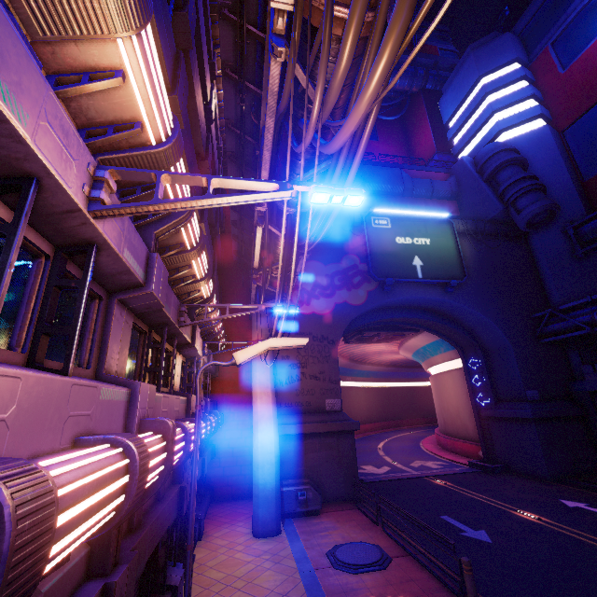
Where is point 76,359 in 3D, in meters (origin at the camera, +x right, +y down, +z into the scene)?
(-3.23, 0.89, 4.34)

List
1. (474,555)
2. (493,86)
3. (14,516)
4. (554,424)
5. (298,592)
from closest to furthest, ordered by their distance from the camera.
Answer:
(14,516), (298,592), (474,555), (554,424), (493,86)

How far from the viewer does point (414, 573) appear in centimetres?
912

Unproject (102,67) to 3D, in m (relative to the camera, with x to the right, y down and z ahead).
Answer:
(-2.18, -2.57, 3.32)

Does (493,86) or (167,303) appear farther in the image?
(493,86)

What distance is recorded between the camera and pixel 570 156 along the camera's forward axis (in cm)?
2536

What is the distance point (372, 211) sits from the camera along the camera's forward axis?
22328 millimetres

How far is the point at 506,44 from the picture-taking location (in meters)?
30.5

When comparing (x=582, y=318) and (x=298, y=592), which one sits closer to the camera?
(x=298, y=592)

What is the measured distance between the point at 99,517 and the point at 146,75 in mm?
4631

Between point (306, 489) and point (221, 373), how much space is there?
8602mm

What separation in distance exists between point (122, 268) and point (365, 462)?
2868cm

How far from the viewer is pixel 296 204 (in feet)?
30.2

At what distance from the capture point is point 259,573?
952 centimetres

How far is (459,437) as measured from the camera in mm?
28375

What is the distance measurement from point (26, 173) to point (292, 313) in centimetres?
1727

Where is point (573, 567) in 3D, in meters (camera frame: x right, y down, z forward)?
(8.61, 8.44, 9.36)

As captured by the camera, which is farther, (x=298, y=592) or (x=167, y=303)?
(x=298, y=592)

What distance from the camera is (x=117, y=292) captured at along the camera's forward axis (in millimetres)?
5020

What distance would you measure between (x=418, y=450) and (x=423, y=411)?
3365 cm

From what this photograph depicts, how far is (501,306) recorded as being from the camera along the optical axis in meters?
22.7

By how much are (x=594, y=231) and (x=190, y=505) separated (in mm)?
30318

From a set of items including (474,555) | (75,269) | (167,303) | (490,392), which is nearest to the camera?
(75,269)
